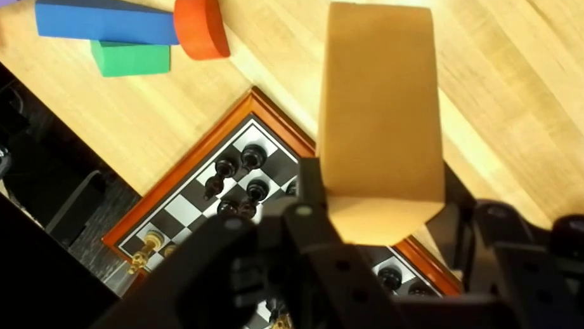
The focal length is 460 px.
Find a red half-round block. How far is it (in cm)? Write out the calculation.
Location: (200, 22)
Opposite edges: (175, 29), (221, 19)
Size in the image = sqrt((221 - 175)^2 + (29 - 19)^2) = 47 px
Physical size: about 5.0 cm
Depth = focal length * physical size / size in the image = 460 * 5.0 / 47 = 48.9 cm
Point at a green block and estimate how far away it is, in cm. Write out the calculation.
Location: (133, 59)
Opposite edges: (94, 58), (170, 63)
Size in the image = sqrt((170 - 94)^2 + (63 - 58)^2) = 76 px
Physical size: about 8.1 cm
Depth = focal length * physical size / size in the image = 460 * 8.1 / 76 = 49.0 cm
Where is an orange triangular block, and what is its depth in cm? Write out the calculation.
Location: (380, 100)
Opposite edges: (373, 4), (383, 245)
Size in the image = sqrt((383 - 373)^2 + (245 - 4)^2) = 241 px
Physical size: about 9.0 cm
Depth = focal length * physical size / size in the image = 460 * 9.0 / 241 = 17.2 cm
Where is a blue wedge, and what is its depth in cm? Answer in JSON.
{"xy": [104, 20], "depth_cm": 49.3}
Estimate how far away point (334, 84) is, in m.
0.160
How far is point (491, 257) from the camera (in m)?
0.103
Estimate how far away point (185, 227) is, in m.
0.643
